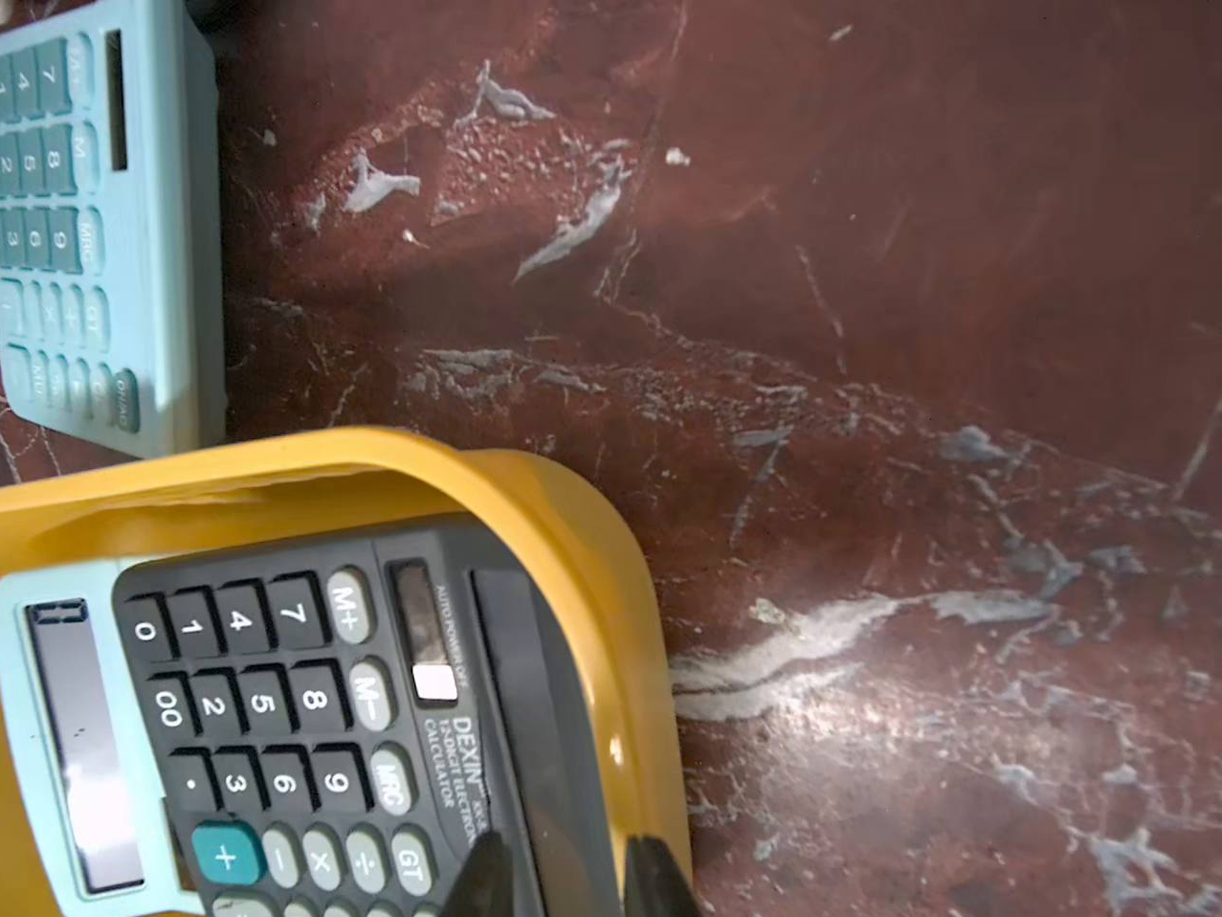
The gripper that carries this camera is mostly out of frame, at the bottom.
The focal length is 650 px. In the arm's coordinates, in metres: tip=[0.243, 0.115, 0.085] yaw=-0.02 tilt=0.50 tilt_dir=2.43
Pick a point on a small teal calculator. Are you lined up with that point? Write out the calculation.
Small teal calculator: pixel (97, 84)
Where the gripper would land: (686, 670)
Offset right in the image ≈ -0.167 m
Offset up in the image ≈ 0.145 m
Image right, in the arm's axes = (cos(yaw), sin(yaw)) = (cos(-0.02), sin(-0.02)) = (1.000, -0.020)
Image up, in the arm's axes = (-sin(yaw), cos(yaw)) = (0.020, 1.000)
Move = offset right * image right + offset up * image up = -0.167 * (1.000, -0.020) + 0.145 * (0.020, 1.000) = (-0.164, 0.148) m
New position = tip + move = (0.243, 0.115) + (-0.164, 0.148) = (0.079, 0.263) m
Distance to move = sqrt((-0.164)^2 + 0.148^2) = 0.221 m
Lined up (within 0.02 m)? 0.221 >= 0.02, so no
